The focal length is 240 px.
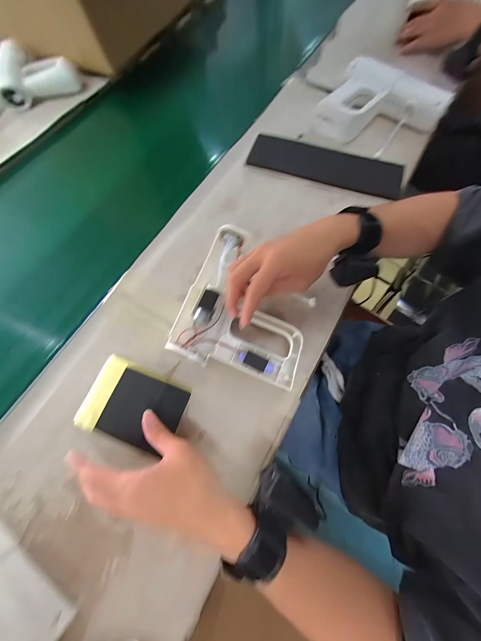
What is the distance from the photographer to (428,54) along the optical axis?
0.580 m

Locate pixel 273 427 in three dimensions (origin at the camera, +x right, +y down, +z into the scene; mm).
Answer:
(46, 147, 336)

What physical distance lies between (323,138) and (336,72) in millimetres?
347

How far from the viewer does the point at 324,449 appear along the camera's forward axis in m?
0.388

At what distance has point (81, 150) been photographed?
683 millimetres

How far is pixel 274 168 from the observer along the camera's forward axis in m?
0.496

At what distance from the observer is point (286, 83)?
20.73 inches

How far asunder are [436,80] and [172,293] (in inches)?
32.37

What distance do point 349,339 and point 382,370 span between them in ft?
0.250

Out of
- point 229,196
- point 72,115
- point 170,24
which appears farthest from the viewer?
point 170,24

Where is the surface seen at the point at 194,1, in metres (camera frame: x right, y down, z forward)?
(-0.114, -0.791, 0.605)

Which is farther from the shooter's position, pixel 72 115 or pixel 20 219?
pixel 20 219

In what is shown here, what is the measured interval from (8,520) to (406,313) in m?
1.397

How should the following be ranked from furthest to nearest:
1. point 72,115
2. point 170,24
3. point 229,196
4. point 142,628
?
point 170,24
point 72,115
point 229,196
point 142,628

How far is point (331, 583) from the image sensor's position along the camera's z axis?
0.770 ft

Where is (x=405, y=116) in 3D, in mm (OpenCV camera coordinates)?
(333, -413, 495)

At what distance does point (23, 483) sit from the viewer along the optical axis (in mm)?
310

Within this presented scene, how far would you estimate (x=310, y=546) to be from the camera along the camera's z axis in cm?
25.5

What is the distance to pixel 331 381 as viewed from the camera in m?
0.436

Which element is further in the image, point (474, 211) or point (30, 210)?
point (30, 210)

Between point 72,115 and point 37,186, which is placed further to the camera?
point 37,186

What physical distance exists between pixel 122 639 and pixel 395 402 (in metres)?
0.442

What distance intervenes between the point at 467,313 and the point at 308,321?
0.212 m
